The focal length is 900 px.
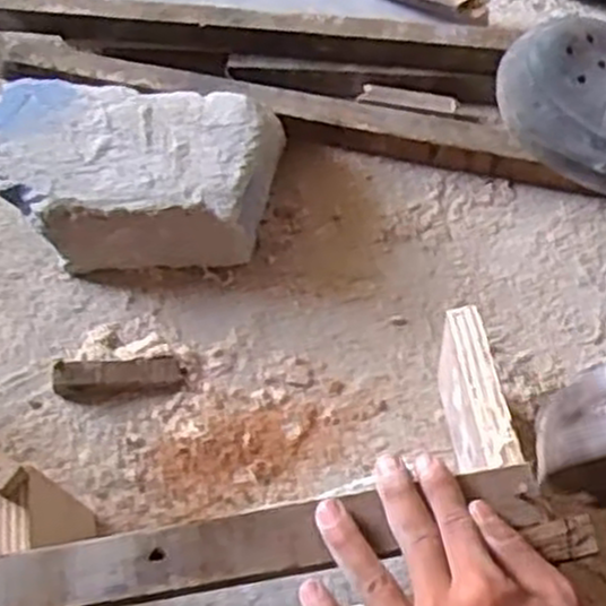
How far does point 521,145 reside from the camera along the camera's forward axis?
65.0 centimetres

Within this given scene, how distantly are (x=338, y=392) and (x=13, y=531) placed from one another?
0.756 ft

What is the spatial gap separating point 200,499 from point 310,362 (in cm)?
11.9

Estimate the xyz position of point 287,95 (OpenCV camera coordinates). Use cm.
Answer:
(-1.2, -16.1, 69.7)

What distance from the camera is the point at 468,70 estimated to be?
699 millimetres

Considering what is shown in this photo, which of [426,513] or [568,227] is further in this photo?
[568,227]

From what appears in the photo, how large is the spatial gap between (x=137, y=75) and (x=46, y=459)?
30.5cm

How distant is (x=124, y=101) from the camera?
0.657 meters

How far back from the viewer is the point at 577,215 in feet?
2.215

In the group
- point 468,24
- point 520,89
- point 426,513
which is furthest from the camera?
point 468,24

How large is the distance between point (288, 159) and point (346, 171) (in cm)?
4.6

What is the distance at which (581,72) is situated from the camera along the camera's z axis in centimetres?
60.0

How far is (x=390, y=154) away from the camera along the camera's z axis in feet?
2.300

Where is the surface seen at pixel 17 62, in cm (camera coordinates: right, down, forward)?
(-23.1, -19.5, 73.7)

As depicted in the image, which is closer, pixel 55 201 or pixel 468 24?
pixel 55 201

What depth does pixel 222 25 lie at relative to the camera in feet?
2.349

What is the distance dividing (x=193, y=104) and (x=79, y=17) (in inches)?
6.25

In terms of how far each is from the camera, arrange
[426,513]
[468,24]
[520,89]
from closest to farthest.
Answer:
[426,513], [520,89], [468,24]

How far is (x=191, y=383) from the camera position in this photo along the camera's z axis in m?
0.635

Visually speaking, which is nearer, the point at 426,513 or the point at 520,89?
the point at 426,513

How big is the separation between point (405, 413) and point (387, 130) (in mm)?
220

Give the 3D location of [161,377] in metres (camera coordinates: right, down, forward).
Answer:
(-0.098, 0.051, 0.634)

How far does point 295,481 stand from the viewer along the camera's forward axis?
23.61 inches
